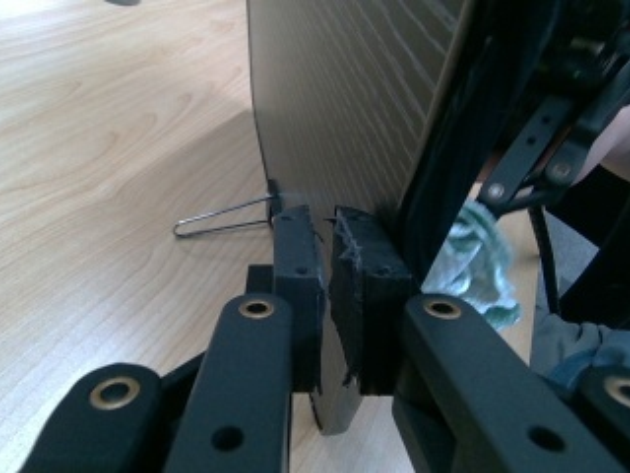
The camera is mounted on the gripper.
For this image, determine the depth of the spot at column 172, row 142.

0.330 metres.

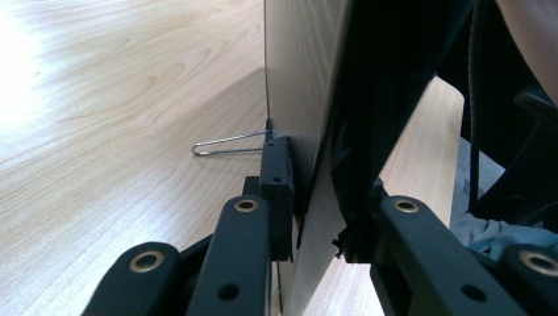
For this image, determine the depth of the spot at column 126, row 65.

0.295 metres.

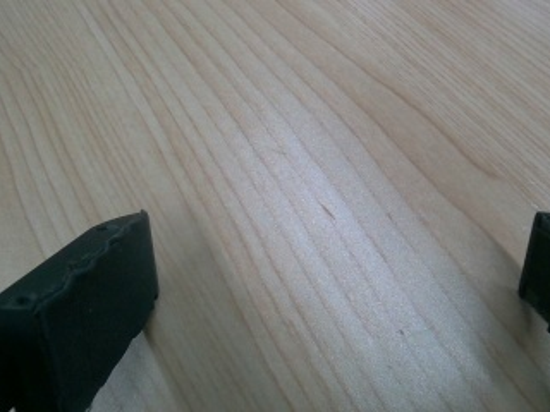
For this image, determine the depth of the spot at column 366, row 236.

0.100 metres.

